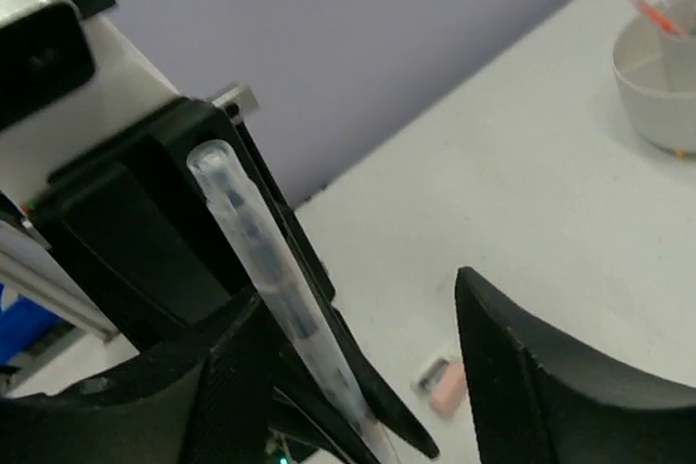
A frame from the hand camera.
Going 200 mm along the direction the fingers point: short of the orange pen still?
yes
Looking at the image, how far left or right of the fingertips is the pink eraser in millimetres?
62 mm to the right to line up with the pink eraser.
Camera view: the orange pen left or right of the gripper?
Right, that's it.
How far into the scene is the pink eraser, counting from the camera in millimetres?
Roughly 473 mm from the viewpoint.
